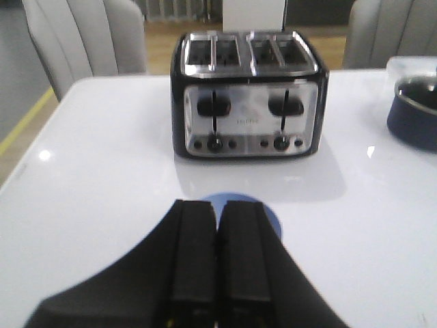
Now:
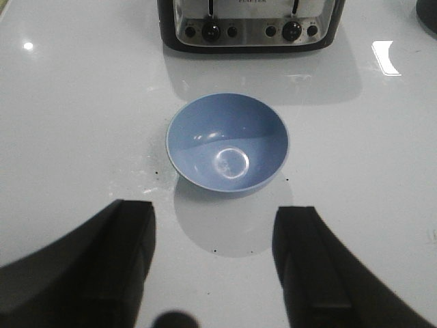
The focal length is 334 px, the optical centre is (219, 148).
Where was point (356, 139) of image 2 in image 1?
[345, 234]
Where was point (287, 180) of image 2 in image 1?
hidden
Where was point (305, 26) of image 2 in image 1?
[292, 140]
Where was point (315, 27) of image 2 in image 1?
[300, 140]
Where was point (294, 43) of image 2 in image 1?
[284, 153]
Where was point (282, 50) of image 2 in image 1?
[275, 158]
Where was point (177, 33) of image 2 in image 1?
[187, 146]
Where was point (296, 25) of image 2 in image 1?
[285, 139]
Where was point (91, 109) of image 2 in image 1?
[111, 210]
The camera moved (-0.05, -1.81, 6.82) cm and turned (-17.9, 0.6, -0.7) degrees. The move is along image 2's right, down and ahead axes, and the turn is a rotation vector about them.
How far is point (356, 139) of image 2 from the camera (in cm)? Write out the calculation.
Same point in image 1: (345, 234)
Lens distortion: small
Without the rotation = (345, 234) rotated by (17.9, -0.6, 0.7) degrees = (337, 129)
Disparity in x = 337 - 356 = -19 px
Pixels from centre = 337 - 219 = 118 px
Depth = (focal length · move right - pixels from centre · move ahead) / disparity = (334 · (-0.05) - 118 · 6.82) / (-19) = (-16.7 - 804.76) / (-19) = -821.46 / (-19) = 43.2 cm
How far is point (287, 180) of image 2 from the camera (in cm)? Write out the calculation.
Same point in image 1: hidden, so can't triangulate
Estimated depth ≈ 40.2 cm
